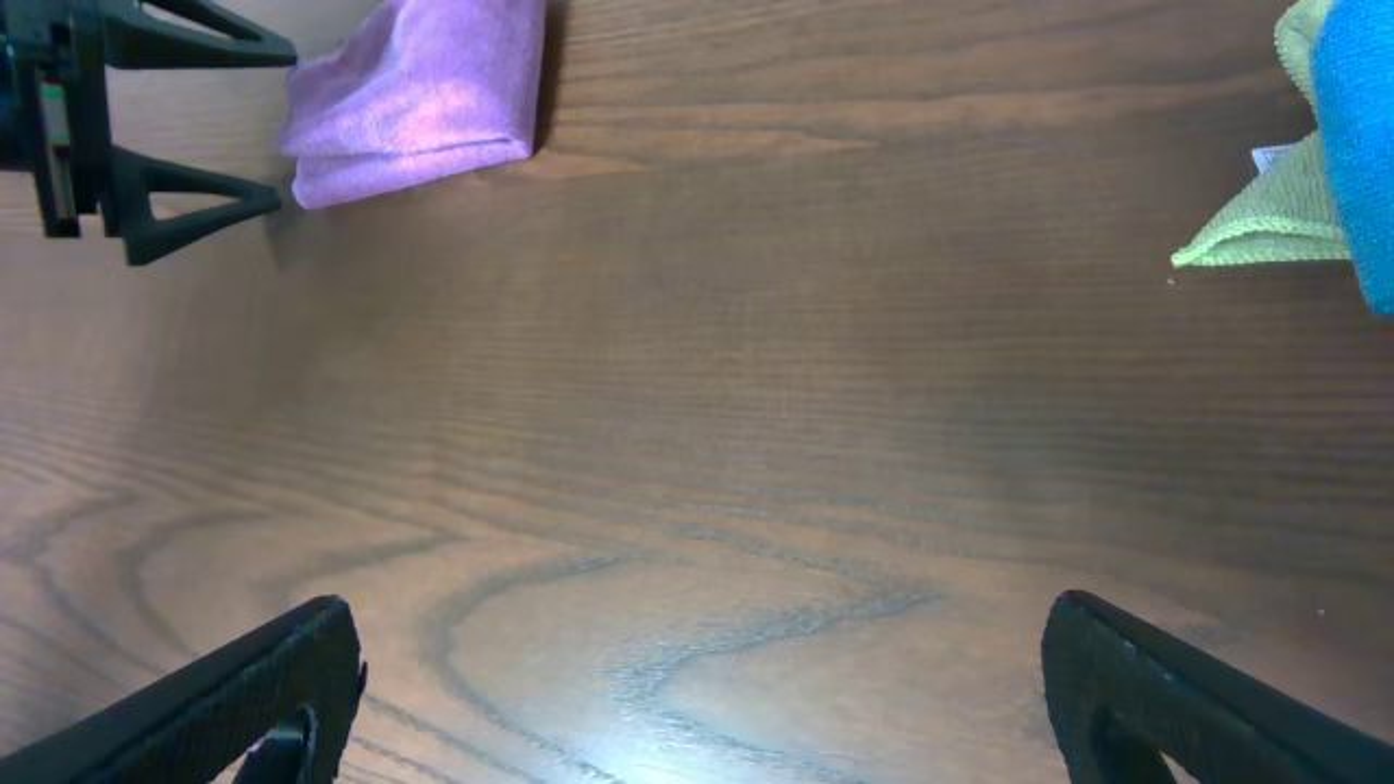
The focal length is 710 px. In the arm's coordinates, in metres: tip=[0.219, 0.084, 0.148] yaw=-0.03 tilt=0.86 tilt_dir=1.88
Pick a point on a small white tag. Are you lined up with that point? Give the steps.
Small white tag: at (1266, 155)
Where the gripper would land if lowered straight down: (861, 657)
Offset right in the picture ≈ 0.149 m
Offset up in the picture ≈ 0.160 m
Picture right, in the arm's axes = (cos(yaw), sin(yaw)) = (cos(-0.03), sin(-0.03)) = (1.000, -0.030)
Picture up, in the arm's axes = (-sin(yaw), cos(yaw)) = (0.030, 1.000)
Move = offset right × picture right + offset up × picture up = 0.149 × (1.000, -0.030) + 0.160 × (0.030, 1.000) = (0.154, 0.156) m
New position = tip + move = (0.219, 0.084) + (0.154, 0.156) = (0.373, 0.240) m
Distance to move = √(0.154² + 0.156²) = 0.219 m
Lined up (within 0.02 m)? 0.219 ≥ 0.02, so no
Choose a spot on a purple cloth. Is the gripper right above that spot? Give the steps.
Purple cloth: at (414, 105)
Where the gripper would land if lowered straight down: (861, 657)
Offset right in the picture ≈ -0.194 m
Offset up in the picture ≈ 0.257 m
Picture right, in the arm's axes = (cos(yaw), sin(yaw)) = (cos(-0.03), sin(-0.03)) = (1.000, -0.030)
Picture up, in the arm's axes = (-sin(yaw), cos(yaw)) = (0.030, 1.000)
Move = offset right × picture right + offset up × picture up = -0.194 × (1.000, -0.030) + 0.257 × (0.030, 1.000) = (-0.186, 0.263) m
New position = tip + move = (0.219, 0.084) + (-0.186, 0.263) = (0.033, 0.347) m
Distance to move = √((-0.186)² + 0.263²) = 0.322 m
Lined up (within 0.02 m)? 0.322 ≥ 0.02, so no
